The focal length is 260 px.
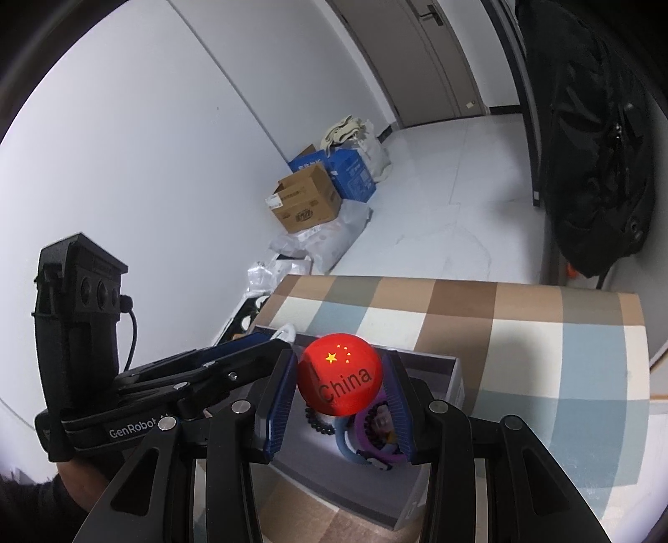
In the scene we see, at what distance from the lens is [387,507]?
5.02 inches

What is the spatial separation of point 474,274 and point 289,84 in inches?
56.68

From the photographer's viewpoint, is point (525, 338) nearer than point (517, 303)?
Yes

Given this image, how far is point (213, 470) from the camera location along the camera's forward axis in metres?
0.048

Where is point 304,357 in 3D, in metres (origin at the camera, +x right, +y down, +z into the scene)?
(-0.018, 0.033, 0.123)

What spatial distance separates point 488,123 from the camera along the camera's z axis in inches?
56.18

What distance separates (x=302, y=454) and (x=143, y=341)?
3.041 ft

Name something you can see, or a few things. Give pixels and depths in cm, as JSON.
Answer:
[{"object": "red badge", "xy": [340, 378], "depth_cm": 11.5}]

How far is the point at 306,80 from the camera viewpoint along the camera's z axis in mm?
1241

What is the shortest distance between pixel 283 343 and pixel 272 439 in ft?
0.254

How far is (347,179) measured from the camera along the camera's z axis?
3.922ft

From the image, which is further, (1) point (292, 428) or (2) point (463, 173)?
(2) point (463, 173)

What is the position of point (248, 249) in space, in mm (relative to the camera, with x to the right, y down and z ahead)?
(-422, -188, 1110)

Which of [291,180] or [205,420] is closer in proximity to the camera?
[205,420]

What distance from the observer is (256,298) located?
1105 millimetres

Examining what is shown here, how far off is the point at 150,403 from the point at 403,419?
0.094 metres

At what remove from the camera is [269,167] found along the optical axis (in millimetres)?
1140

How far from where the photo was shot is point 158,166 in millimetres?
726
